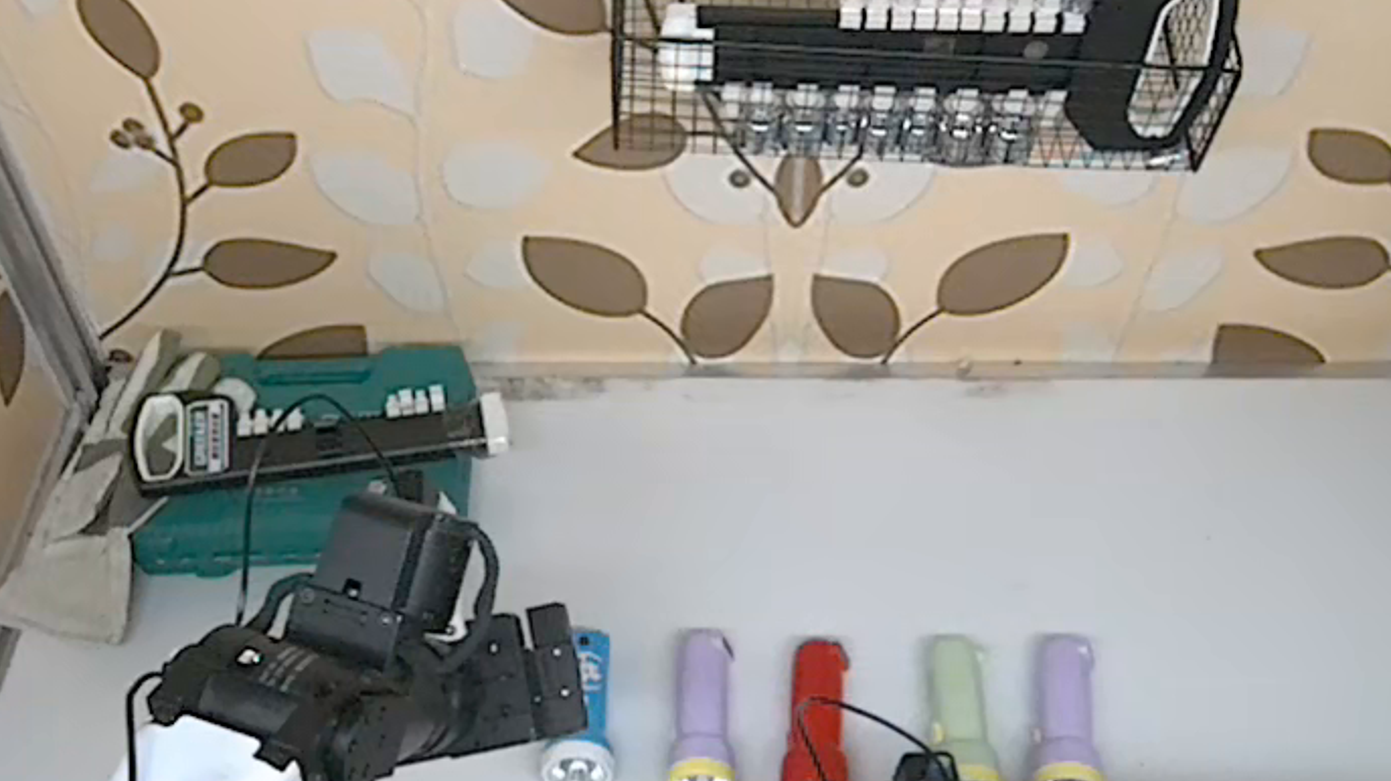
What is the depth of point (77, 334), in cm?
122.4
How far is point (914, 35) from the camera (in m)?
0.838
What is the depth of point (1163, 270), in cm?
118.4
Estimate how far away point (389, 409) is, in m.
1.117
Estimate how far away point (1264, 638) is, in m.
1.061
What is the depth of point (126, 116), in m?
1.080
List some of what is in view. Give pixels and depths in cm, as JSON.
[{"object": "purple flashlight back row", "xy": [703, 771], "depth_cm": 96.8}, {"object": "purple flashlight", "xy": [1066, 771], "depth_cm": 96.1}, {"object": "socket set in basket", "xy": [1138, 51], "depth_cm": 84.8}, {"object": "folded paper manual", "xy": [77, 583], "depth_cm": 109.3}, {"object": "socket set on case", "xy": [171, 442], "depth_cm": 109.6}]
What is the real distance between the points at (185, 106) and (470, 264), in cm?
23.6
